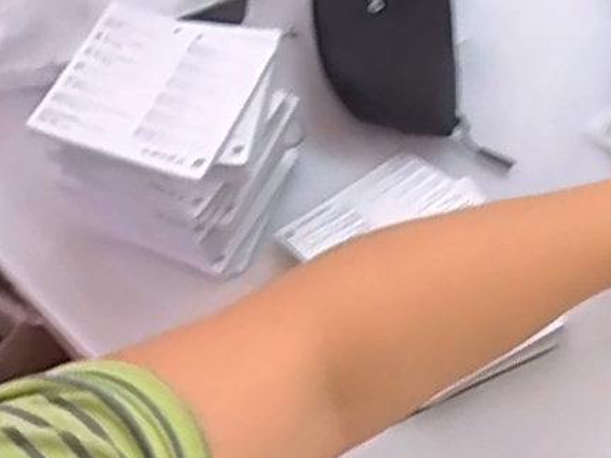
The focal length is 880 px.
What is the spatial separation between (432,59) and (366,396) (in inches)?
12.43

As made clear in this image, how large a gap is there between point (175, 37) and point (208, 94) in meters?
0.044

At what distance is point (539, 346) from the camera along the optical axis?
1.596 feet

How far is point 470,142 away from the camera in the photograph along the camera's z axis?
55.9cm

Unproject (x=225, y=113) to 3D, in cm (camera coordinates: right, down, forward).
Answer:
(-4.0, -6.2, 48.0)

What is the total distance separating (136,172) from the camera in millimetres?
495

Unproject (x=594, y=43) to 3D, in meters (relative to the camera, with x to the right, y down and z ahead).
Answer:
(0.206, -0.133, 0.600)

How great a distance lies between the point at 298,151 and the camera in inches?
22.62

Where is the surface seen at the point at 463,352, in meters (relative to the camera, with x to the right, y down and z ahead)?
(0.060, 0.046, 0.329)

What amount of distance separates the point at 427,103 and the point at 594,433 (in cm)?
22.9

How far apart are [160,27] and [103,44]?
0.105 ft

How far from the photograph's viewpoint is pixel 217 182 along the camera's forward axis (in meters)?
0.483

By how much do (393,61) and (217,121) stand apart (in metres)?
0.151

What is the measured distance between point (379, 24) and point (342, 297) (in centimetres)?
32.7

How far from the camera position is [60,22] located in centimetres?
58.8

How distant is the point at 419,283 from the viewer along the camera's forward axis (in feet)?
1.037

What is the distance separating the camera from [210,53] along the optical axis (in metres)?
0.506

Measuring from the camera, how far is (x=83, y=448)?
0.787 ft
